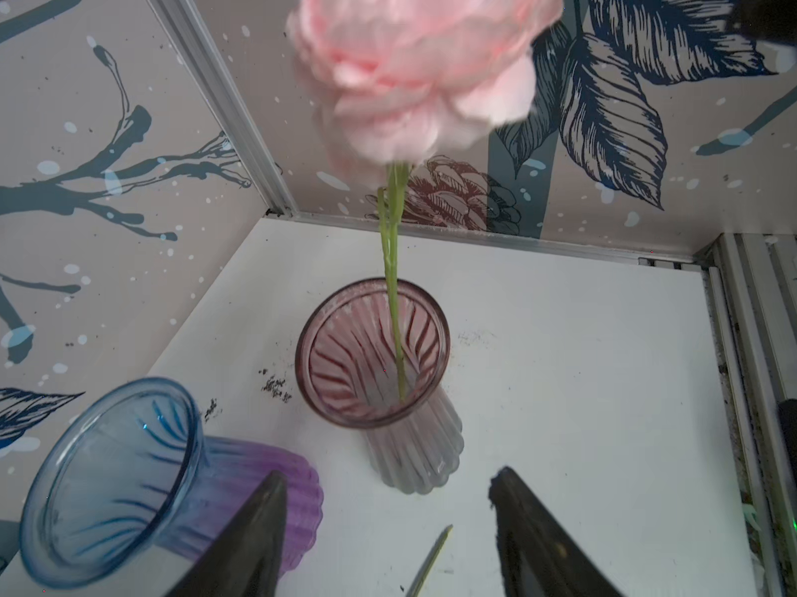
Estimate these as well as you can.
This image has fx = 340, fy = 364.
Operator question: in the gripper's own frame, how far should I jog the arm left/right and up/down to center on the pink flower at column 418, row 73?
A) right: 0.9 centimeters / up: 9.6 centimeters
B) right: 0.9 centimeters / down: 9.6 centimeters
A
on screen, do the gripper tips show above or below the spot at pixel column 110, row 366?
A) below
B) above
A
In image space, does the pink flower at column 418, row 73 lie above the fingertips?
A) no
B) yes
B
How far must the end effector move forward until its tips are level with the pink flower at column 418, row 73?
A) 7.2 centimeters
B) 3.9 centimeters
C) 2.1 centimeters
B
